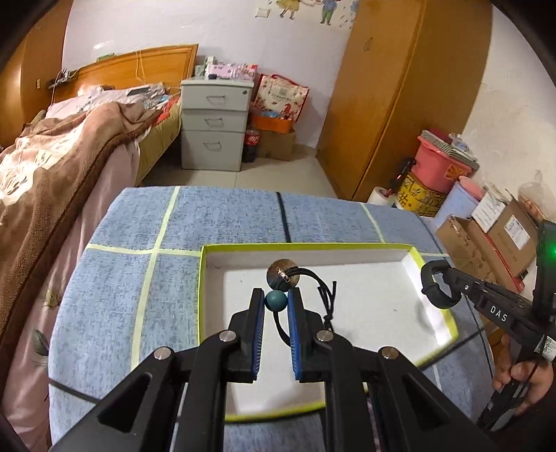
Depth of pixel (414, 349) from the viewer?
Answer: Estimated at 18.1 centimetres.
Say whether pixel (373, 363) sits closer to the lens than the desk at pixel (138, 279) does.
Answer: Yes
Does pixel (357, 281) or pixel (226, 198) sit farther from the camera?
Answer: That would be pixel (226, 198).
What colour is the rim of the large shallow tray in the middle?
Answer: Yellow-green
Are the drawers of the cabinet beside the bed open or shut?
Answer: Shut
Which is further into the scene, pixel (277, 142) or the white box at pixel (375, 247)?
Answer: Pixel (277, 142) is the more distant one.
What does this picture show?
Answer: A cluttered bedroom with a bed, a drawer cabinet, assorted containers and a shallow white tray on a blue-grey surface, with dark metal equipment and a hand in the foreground.
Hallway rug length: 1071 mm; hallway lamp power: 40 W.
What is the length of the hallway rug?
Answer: The hallway rug is 1071 mm long.
